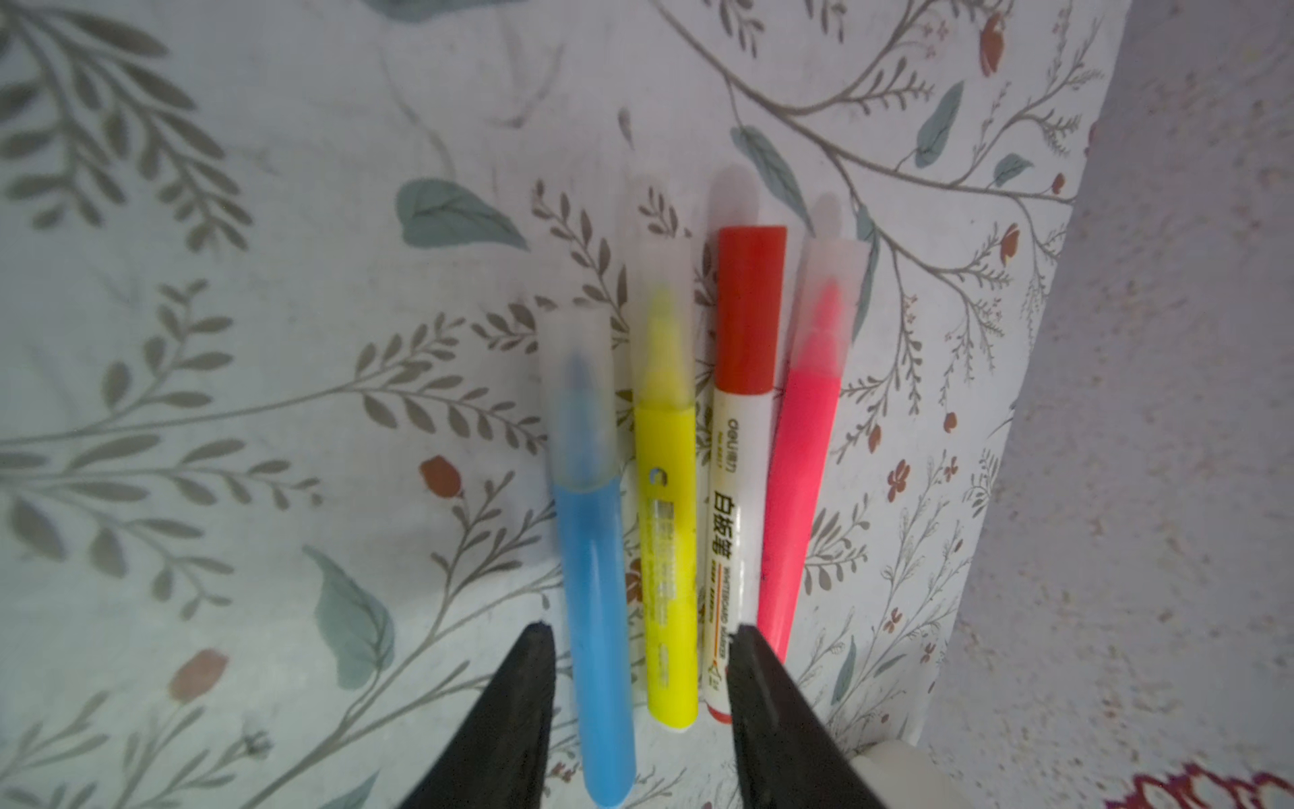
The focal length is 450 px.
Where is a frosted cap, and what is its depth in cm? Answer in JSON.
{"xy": [577, 355], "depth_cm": 9.5}
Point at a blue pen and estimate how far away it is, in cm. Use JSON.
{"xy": [581, 459], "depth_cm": 9.8}
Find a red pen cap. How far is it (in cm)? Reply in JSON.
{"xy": [752, 248], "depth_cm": 10.5}
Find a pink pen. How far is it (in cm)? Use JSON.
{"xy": [833, 259], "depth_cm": 12.7}
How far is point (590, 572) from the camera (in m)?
0.105
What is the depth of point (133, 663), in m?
0.075
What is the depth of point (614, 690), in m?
0.116
